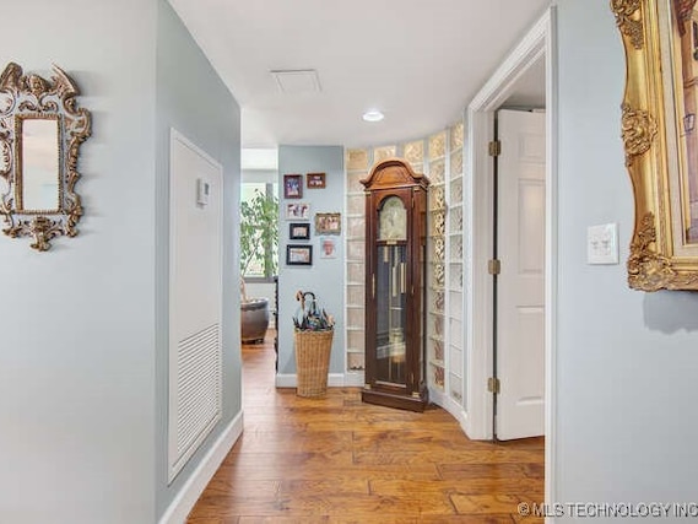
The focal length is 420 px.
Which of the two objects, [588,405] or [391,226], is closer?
[588,405]

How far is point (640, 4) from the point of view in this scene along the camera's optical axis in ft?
3.63

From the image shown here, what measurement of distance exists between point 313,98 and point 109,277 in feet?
5.83

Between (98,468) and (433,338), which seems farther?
(433,338)

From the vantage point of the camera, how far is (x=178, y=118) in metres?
1.86

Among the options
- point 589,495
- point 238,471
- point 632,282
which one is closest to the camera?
point 632,282

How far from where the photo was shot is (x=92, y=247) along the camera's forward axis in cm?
163

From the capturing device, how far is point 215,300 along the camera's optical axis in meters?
2.37

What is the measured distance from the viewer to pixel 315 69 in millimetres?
2389

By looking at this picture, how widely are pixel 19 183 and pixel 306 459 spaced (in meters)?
2.00

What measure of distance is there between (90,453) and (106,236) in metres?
0.85

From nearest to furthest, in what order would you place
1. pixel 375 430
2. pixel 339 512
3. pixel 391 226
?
pixel 339 512 → pixel 375 430 → pixel 391 226

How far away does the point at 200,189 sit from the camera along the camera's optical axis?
211 cm

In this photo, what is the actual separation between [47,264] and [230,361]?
1300 mm

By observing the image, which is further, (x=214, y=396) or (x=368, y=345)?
(x=368, y=345)

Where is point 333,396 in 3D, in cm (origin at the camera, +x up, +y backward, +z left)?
(-118, -370, 14)

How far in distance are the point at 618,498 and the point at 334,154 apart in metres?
3.33

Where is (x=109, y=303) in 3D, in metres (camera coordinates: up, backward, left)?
(-0.16, -1.63, 0.93)

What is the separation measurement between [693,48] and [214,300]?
2184mm

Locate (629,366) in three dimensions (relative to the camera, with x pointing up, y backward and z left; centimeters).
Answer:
(-32, -129, -85)

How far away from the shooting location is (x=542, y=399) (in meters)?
2.84

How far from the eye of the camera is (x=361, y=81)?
254cm

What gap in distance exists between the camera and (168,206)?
176 centimetres
